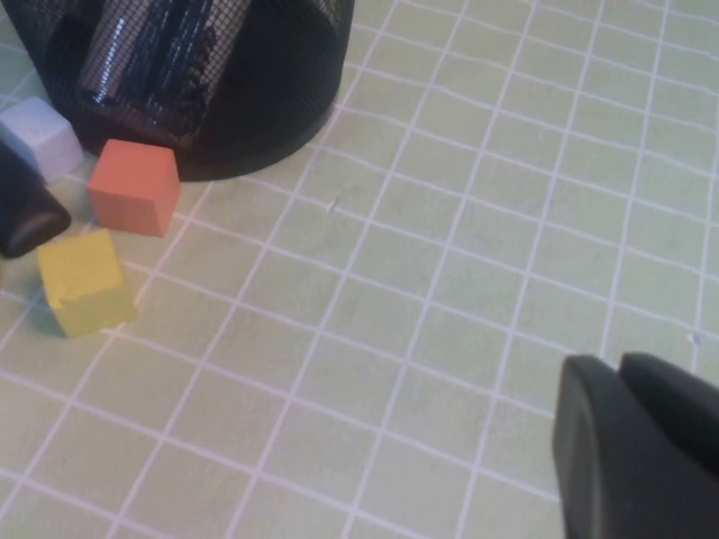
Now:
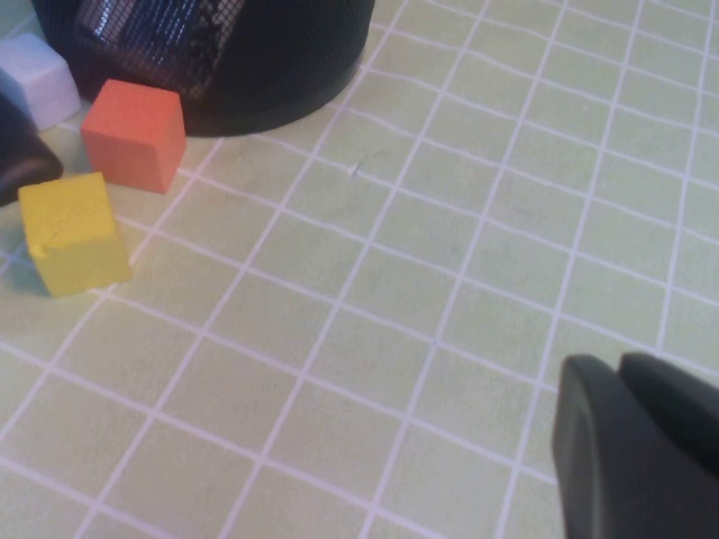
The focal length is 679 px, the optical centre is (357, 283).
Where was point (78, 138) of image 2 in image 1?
[83, 189]
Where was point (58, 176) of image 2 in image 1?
[67, 226]
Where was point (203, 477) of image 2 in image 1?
[208, 491]
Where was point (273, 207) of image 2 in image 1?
[260, 245]
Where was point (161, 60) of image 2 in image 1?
[156, 118]
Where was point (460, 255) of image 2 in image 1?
[426, 281]
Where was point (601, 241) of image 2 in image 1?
[553, 263]
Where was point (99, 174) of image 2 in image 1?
[106, 231]
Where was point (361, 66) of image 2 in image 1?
[336, 105]
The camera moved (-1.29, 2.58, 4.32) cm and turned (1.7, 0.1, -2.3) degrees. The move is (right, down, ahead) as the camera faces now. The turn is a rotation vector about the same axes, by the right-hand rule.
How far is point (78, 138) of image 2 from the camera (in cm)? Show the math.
In image 1: (83, 189)
Lens distortion: small
Without the rotation = (83, 189) rotated by (-1.7, -0.1, 2.3) degrees = (86, 199)
Shift in y = 199 - 138 = 61 px
Pixels from centre = 199 - 283 = -84 px
Depth = (focal length * move down - pixels from centre * move ahead) / shift = (679 * 2.58 - (-84) * 4.32) / 61 = (1751.82 - (-362.88)) / 61 = 2114.7 / 61 = 34.7 cm
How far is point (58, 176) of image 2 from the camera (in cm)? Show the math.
In image 1: (67, 226)
Lens distortion: small
Without the rotation = (67, 226) rotated by (-1.7, -0.1, 2.3) degrees = (68, 235)
Shift in y = 235 - 176 = 59 px
Pixels from centre = 235 - 283 = -48 px
Depth = (focal length * move down - pixels from centre * move ahead) / shift = (679 * 2.58 - (-48) * 4.32) / 59 = (1751.82 - (-207.36)) / 59 = 1959.18 / 59 = 33.2 cm
